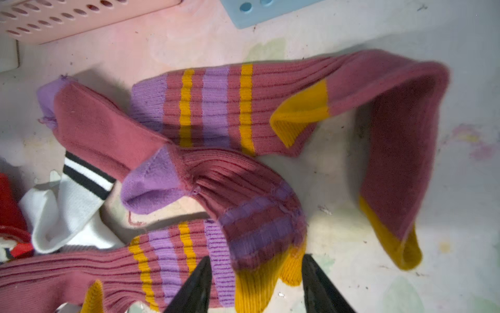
Which half of the picture (right or left) would you mask so that the white sock at (65, 221) stays visible?
(a) right (b) left
a
If the gripper and the white sock at (65, 221) were listed in the camera's left-to-right order, would the white sock at (65, 221) come first?
(a) yes (b) no
a
